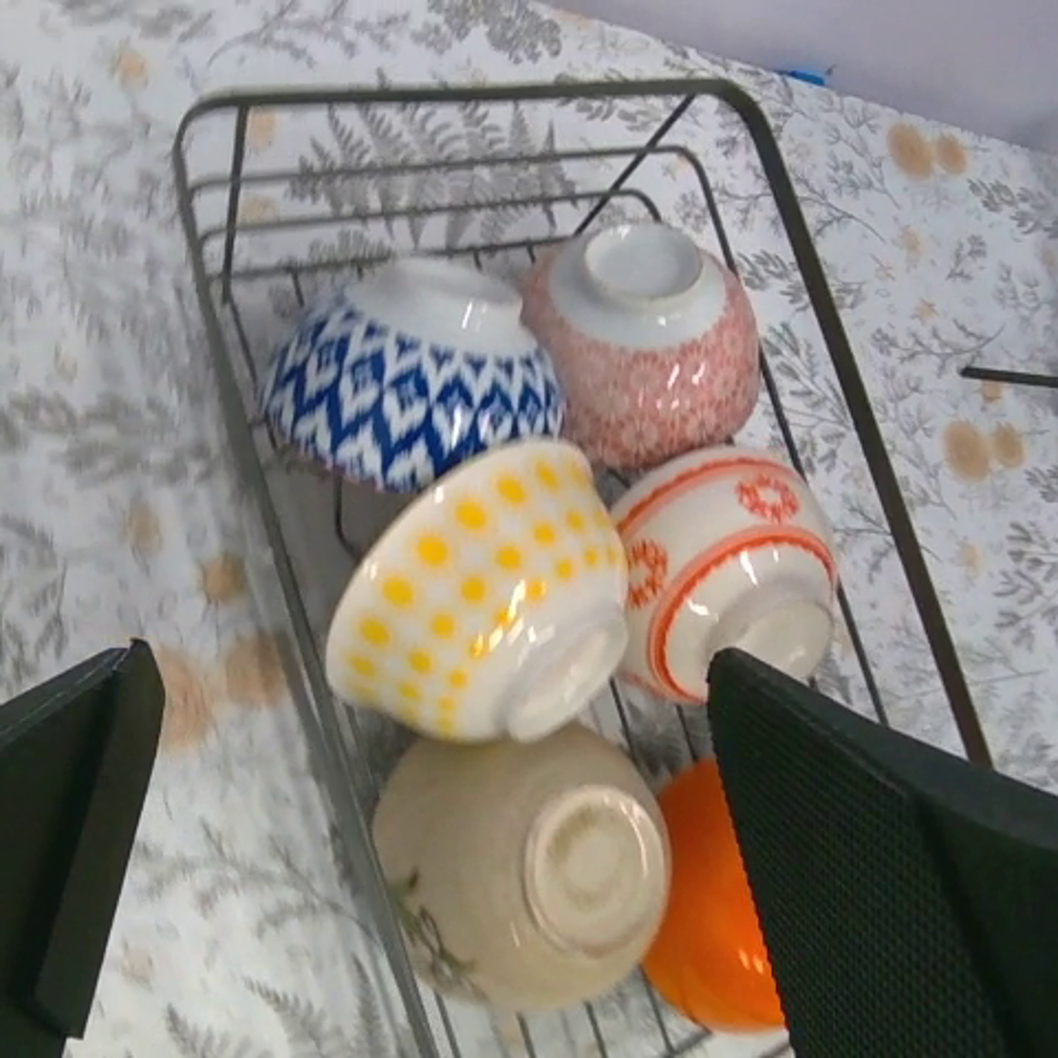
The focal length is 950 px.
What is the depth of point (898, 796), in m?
0.09
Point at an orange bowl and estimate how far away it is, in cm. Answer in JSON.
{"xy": [706, 959], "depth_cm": 37.4}
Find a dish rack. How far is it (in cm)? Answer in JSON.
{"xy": [472, 175], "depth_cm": 47.0}
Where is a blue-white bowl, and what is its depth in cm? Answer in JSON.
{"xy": [413, 384], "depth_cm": 29.7}
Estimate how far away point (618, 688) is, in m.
0.45
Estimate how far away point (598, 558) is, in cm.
30.5
